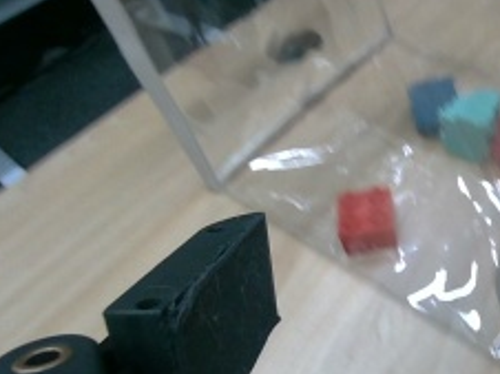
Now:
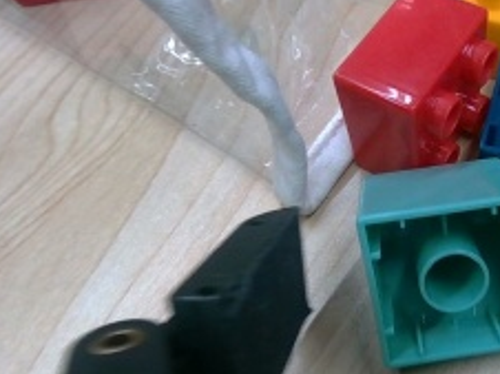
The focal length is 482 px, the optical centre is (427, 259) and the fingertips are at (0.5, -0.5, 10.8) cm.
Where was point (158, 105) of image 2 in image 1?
[433, 317]
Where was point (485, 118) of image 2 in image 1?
out of view
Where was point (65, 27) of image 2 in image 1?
[373, 269]
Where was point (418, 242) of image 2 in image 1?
out of view
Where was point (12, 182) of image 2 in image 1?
[363, 359]
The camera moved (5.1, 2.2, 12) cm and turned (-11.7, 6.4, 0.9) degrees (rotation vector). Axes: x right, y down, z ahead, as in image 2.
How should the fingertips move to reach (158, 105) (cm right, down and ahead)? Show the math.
Match in image 1: (433, 317)
Lens distortion: small
Without the rotation = (433, 317) rotated by (11.7, -6.4, -0.9) degrees = (379, 218)
Parallax in x = 379 − 158 = 221 px
Pixels from centre = 379 − 427 = -48 px
Depth = (focal length × move right − pixels from centre × move ahead) / parallax = (482 × 5.1 − (-48) × 12) / 221 = (2458.2 − (-576)) / 221 = 3034.2 / 221 = 13.7 cm
Right of the camera = (x − centre x) × depth / focal length = (158 − 427) × 13.7 / 482 = -7.6 cm
Down from the camera = (y − centre y) × depth / focal length = (105 − 259) × 13.7 / 482 = -4.4 cm
From the fingertips = (right, down, depth) − fingertips = (-7.6, -4.4, 13.7) − (0.5, -0.5, 10.8) = (-8.1, -3.9, 2.9) cm
Between the fingers? no
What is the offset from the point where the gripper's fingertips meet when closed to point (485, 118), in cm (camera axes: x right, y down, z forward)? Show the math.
Match in image 1: out of view, so can't triangulate
Depth ≈ 11.6 cm
Right of the camera = (x − centre x) × depth / focal length = (485 − 427) × 11.6 / 482 = 1.4 cm
Down from the camera = (y − centre y) × depth / focal length = (118 − 259) × 11.6 / 482 = -3.4 cm
From the fingertips = (right, down, depth) − fingertips = (1.4, -3.4, 11.6) − (0.5, -0.5, 10.8) = (0.9, -2.9, 0.8) cm
Between the fingers? no
